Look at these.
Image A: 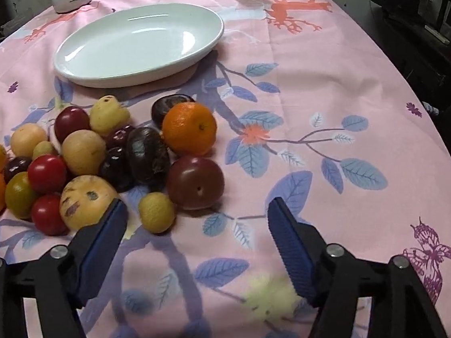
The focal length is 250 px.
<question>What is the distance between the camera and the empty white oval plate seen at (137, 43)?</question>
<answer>Close to 14.2 inches.</answer>
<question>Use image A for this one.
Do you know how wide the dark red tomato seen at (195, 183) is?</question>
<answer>About 1.6 inches across.</answer>
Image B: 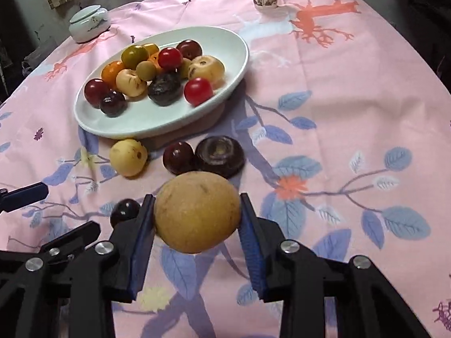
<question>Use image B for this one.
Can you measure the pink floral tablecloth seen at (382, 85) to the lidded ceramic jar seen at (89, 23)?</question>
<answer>About 28.4 inches.</answer>
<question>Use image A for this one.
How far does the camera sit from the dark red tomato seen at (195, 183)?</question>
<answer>It's roughly 6.2 inches from the lens.</answer>
